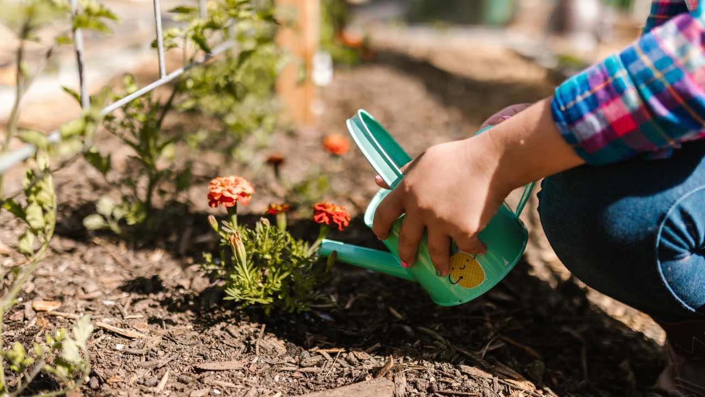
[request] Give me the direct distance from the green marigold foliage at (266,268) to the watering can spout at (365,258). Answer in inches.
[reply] Around 3.0 inches, point to point.
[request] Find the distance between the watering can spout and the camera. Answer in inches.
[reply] Estimated at 23.8 inches.
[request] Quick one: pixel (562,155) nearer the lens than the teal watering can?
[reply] Yep
